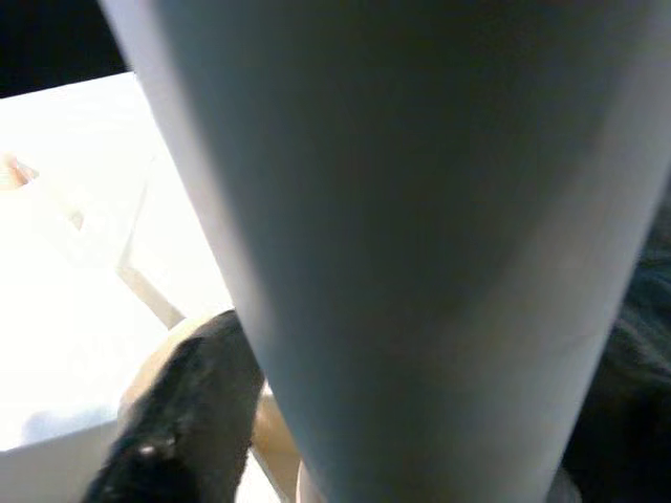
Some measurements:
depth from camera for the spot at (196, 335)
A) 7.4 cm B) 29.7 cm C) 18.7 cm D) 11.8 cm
A) 7.4 cm

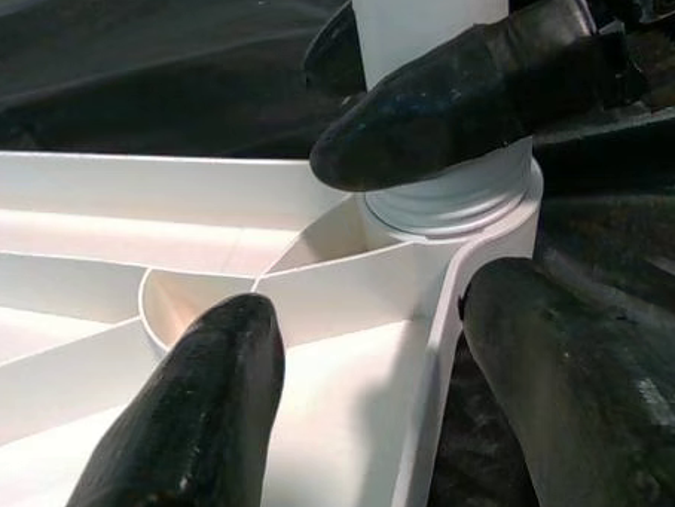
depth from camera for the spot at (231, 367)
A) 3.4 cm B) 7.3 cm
B) 7.3 cm

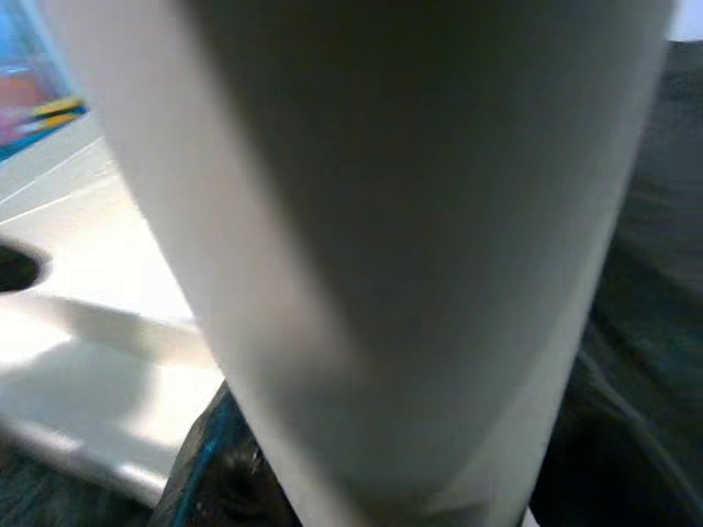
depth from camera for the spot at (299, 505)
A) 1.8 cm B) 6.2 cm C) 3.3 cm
B) 6.2 cm

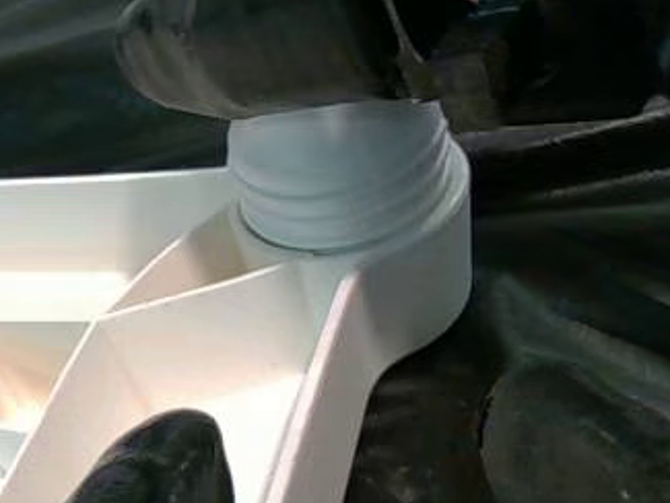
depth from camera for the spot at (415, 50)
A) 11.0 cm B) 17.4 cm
A) 11.0 cm

